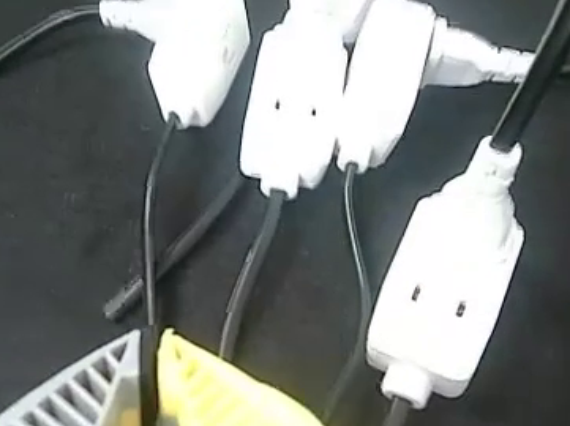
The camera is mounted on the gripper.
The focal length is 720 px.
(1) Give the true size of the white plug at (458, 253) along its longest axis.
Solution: Approximately 66 millimeters.
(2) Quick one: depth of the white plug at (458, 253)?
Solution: Approximately 192 millimeters.
